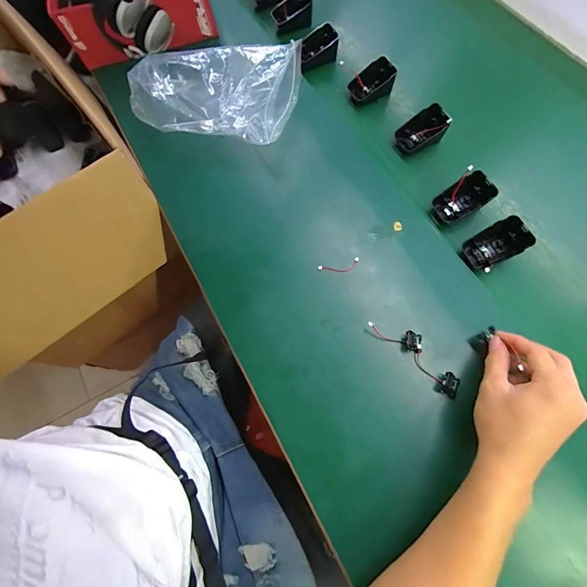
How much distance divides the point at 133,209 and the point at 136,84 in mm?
167

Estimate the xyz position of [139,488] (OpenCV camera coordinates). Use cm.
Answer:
(-16.2, 20.5, 33.9)

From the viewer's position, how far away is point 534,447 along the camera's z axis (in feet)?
0.84

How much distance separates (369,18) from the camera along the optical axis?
899mm

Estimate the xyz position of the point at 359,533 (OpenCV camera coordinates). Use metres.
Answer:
(0.063, 0.228, 0.303)

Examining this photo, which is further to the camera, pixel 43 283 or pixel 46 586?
pixel 43 283

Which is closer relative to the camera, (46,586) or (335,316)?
(46,586)

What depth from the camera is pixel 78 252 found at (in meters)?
0.47

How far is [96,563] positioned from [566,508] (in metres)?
0.74

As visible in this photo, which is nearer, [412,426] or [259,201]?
[412,426]

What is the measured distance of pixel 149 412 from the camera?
454 mm

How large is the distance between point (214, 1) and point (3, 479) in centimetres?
89.3

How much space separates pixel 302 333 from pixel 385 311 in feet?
0.34

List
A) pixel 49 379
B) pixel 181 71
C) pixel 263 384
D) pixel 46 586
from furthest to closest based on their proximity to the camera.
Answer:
1. pixel 49 379
2. pixel 181 71
3. pixel 263 384
4. pixel 46 586

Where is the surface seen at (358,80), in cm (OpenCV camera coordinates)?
(10.2, -33.3, 48.8)

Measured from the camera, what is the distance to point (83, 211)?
0.43 metres

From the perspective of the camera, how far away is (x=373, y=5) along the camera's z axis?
2.937 feet

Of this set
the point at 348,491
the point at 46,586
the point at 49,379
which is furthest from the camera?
the point at 49,379

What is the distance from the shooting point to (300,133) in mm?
464

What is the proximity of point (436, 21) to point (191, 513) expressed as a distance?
48.72 inches

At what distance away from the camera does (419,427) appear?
1.084ft

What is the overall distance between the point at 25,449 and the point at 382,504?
34.6 cm

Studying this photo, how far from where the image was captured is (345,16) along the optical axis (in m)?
0.90
